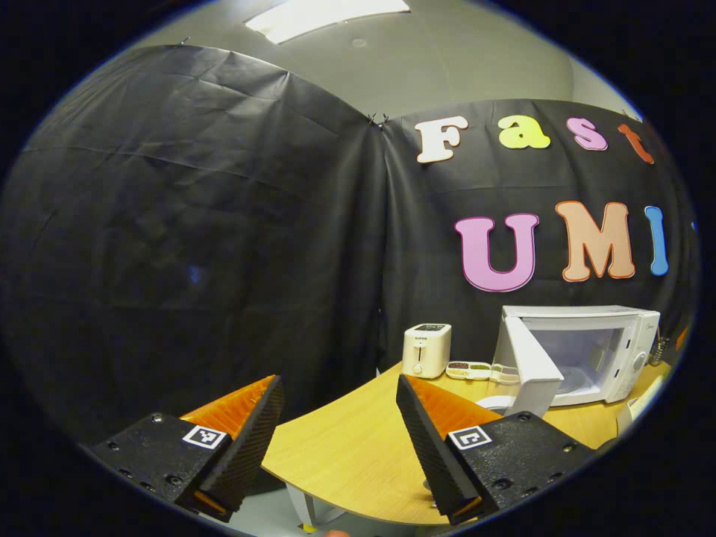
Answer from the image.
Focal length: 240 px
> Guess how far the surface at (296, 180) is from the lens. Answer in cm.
~64.5 cm.
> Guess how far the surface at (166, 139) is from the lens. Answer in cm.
~33.1 cm.
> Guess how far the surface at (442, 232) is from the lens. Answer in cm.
~88.8 cm.
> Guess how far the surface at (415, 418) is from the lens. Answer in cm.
~9.2 cm.
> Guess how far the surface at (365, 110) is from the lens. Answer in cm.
~116.9 cm.
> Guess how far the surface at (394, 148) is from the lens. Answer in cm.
~108.8 cm.
